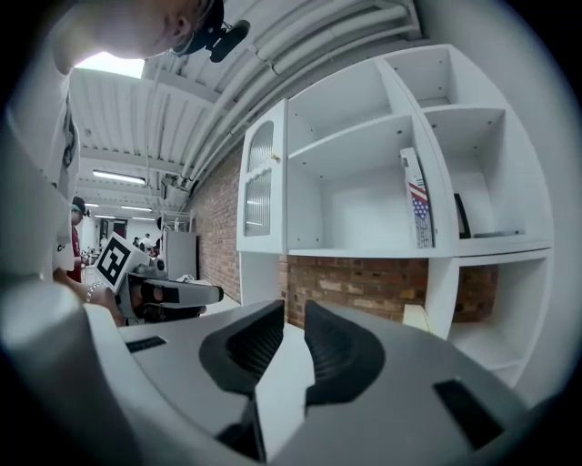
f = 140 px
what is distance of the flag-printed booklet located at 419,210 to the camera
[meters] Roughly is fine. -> 0.25 m
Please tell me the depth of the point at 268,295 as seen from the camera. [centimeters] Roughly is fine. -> 69 cm
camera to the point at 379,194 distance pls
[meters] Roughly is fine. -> 0.45 m
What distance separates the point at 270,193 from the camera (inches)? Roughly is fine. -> 18 in
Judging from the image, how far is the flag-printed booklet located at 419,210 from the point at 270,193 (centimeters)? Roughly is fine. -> 43 cm
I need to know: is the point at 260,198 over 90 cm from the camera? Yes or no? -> no
